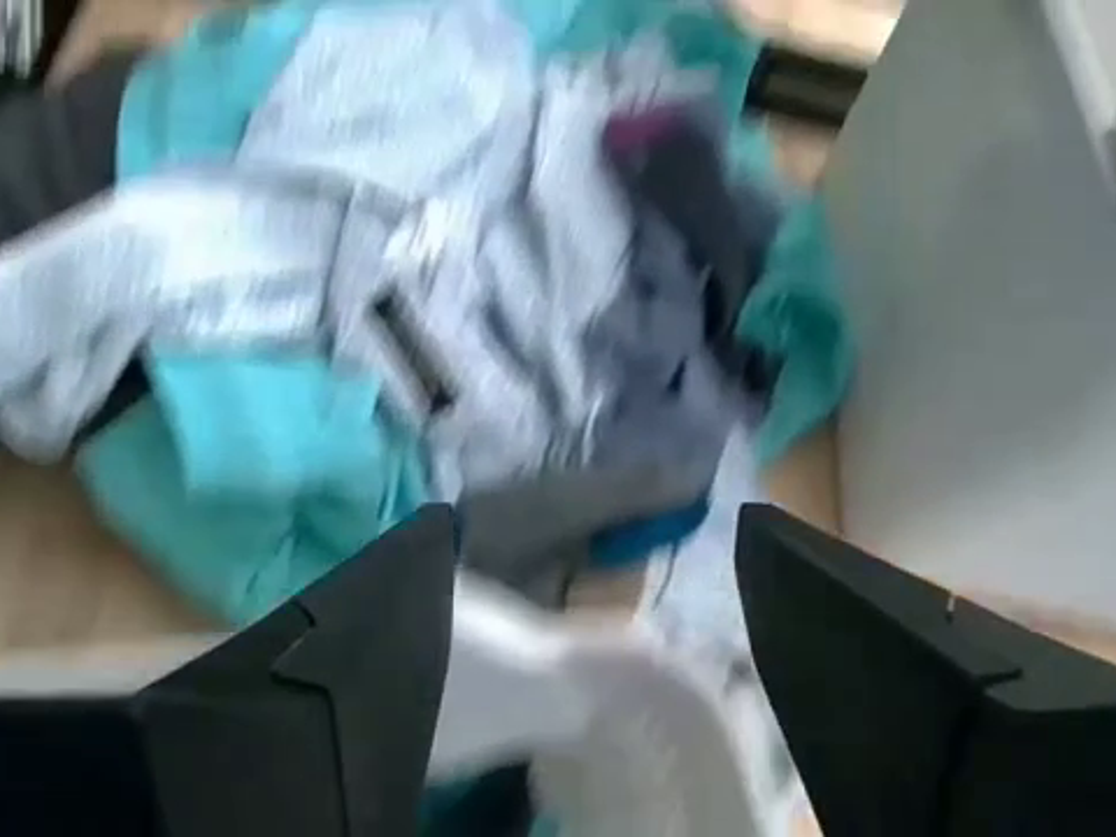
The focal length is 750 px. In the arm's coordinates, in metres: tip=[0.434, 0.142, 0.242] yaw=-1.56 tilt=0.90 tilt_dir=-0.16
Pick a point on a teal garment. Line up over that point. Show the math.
Teal garment: pixel (252, 475)
Where the gripper would land: (545, 605)
Offset right in the image ≈ -0.070 m
Offset up in the image ≈ 0.061 m
Image right, in the arm's axes = (cos(yaw), sin(yaw)) = (cos(-1.56), sin(-1.56)) = (0.011, -1.000)
Image up, in the arm's axes = (-sin(yaw), cos(yaw)) = (1.000, 0.011)
Move = offset right × image right + offset up × image up = -0.070 × (0.011, -1.000) + 0.061 × (1.000, 0.011) = (0.060, 0.071) m
Target = tip + move = (0.434, 0.142) + (0.060, 0.071) = (0.494, 0.213) m
Length of the move = √(0.060² + 0.071²) = 0.093 m
Lined up before the move (within 0.02 m)? 0.093 ≥ 0.02, so no
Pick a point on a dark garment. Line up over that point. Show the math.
Dark garment: pixel (24, 163)
Where the gripper would land: (545, 605)
Offset right in the image ≈ -0.192 m
Offset up in the image ≈ 0.205 m
Image right, in the arm's axes = (cos(yaw), sin(yaw)) = (cos(-1.56), sin(-1.56)) = (0.011, -1.000)
Image up, in the arm's axes = (-sin(yaw), cos(yaw)) = (1.000, 0.011)
Move = offset right × image right + offset up × image up = -0.192 × (0.011, -1.000) + 0.205 × (1.000, 0.011) = (0.203, 0.194) m
Target = tip + move = (0.434, 0.142) + (0.203, 0.194) = (0.637, 0.336) m
Length of the move = √(0.203² + 0.194²) = 0.281 m
Lined up before the move (within 0.02 m)? 0.281 ≥ 0.02, so no
